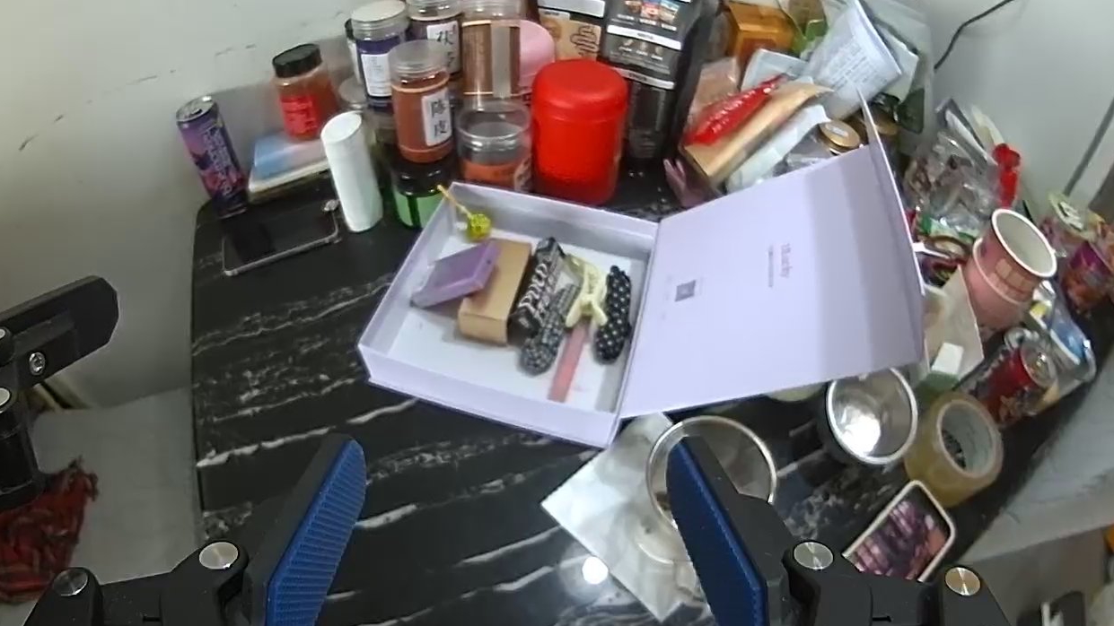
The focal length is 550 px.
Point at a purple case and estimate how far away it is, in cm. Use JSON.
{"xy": [465, 272], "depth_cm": 49.1}
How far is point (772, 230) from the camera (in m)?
0.411
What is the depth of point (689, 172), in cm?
61.9
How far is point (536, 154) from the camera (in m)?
0.594
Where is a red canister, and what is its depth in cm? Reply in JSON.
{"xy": [580, 98], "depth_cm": 52.2}
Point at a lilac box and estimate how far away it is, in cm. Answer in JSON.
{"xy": [789, 280], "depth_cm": 36.5}
